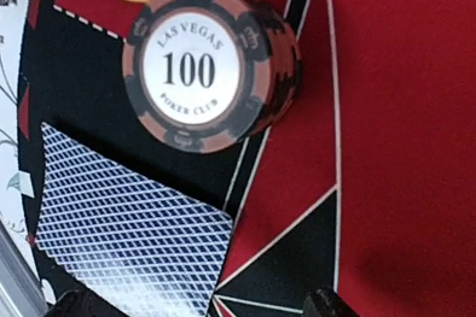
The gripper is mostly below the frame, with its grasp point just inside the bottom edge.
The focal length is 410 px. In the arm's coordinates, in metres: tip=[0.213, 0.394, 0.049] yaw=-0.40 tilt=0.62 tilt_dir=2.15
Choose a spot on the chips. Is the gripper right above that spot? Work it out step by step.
Chips: at (208, 66)
Where the gripper would land: (246, 260)
Gap right in the picture ~ 0.001 m
Gap up in the picture ~ 0.060 m
Picture right, in the arm's axes = (cos(yaw), sin(yaw)) = (cos(-0.40), sin(-0.40)) = (0.921, -0.389)
Picture up, in the arm's axes = (-sin(yaw), cos(yaw)) = (0.389, 0.921)
Move = gap right * picture right + gap up * picture up = 0.001 * (0.921, -0.389) + 0.060 * (0.389, 0.921) = (0.024, 0.055) m
Target = tip + move = (0.213, 0.394) + (0.024, 0.055) = (0.237, 0.449) m
Length of the move = sqrt(0.024**2 + 0.055**2) = 0.060 m
Lined up (within 0.02 m)? 0.060 >= 0.02, so no
